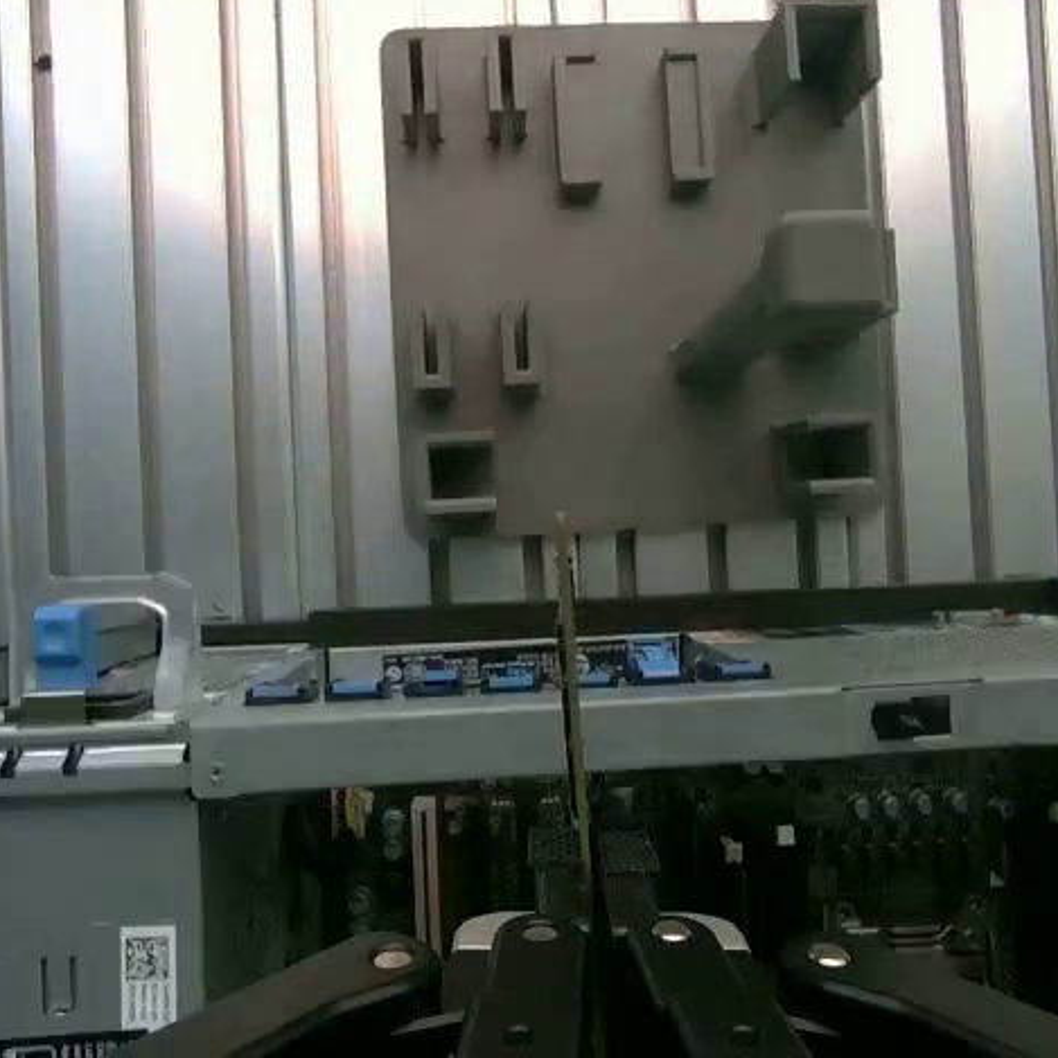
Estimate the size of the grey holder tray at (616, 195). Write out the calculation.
Physical size ≈ 21.6 cm
Edges: (623, 26), (659, 528)
Apparent size = √((659 - 623)² + (528 - 26)²) = 503 px
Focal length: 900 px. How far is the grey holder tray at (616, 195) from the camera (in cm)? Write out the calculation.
Depth = focal length · physical size / apparent size = 900 · 21.6 / 503 = 38.6 cm
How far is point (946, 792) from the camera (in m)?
0.37
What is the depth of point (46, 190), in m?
0.37
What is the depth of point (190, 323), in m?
0.37
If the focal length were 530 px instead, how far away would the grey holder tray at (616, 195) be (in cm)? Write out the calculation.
Depth = focal length · physical size / apparent size = 530 · 21.6 / 503 = 22.8 cm
